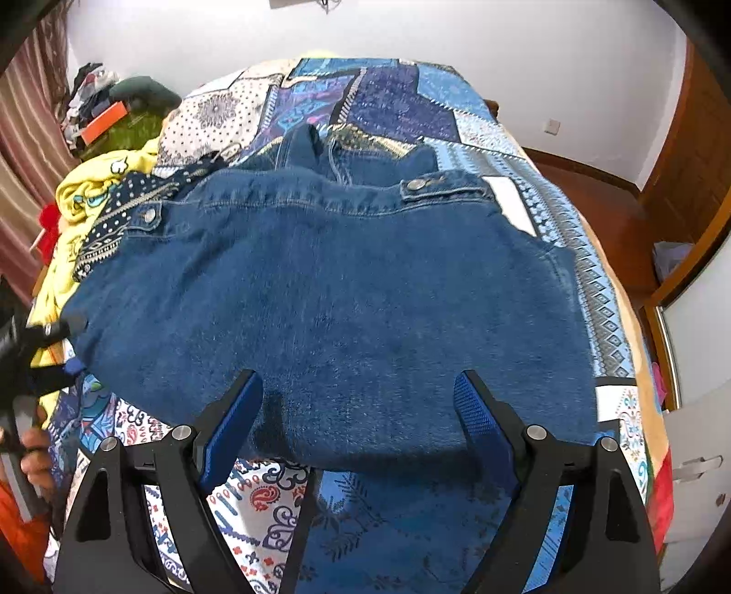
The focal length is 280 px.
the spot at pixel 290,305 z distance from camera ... 17.2 centimeters
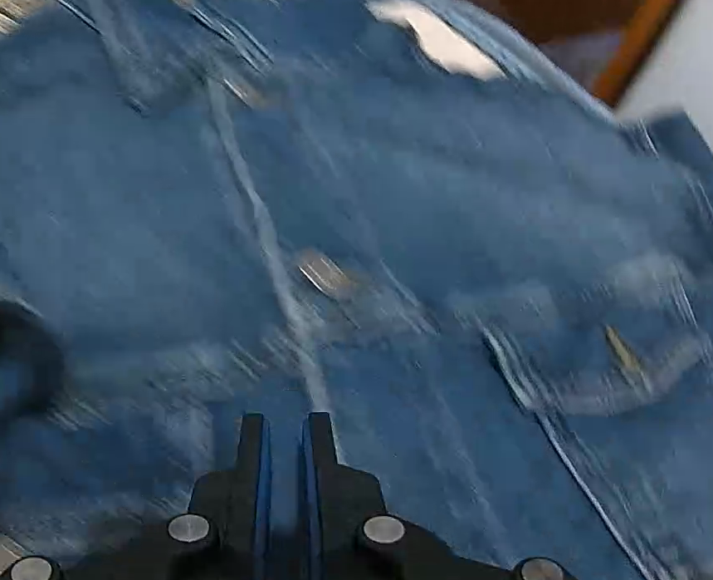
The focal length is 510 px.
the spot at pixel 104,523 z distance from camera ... 10.7 centimeters
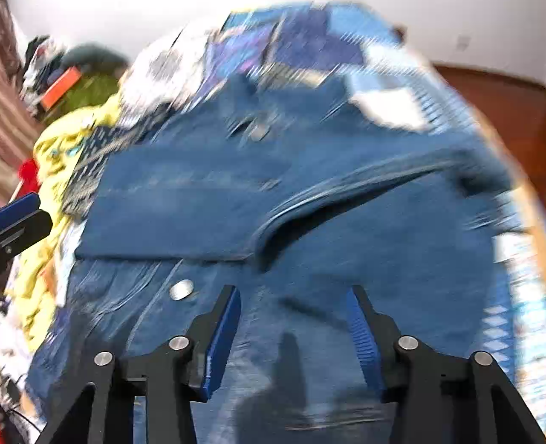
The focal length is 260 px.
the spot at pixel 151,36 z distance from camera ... 121.5 centimeters
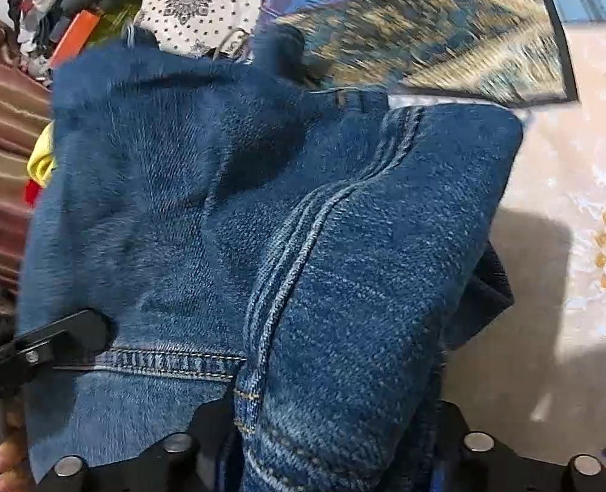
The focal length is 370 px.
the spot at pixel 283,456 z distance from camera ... 6.3 centimeters
